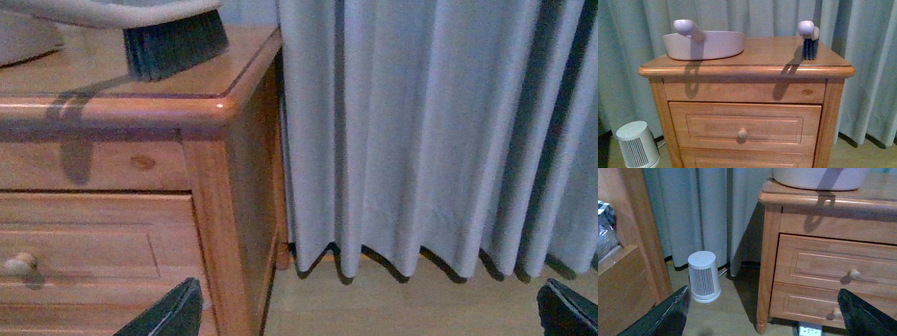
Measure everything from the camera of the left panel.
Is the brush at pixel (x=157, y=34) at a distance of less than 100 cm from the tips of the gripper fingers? yes
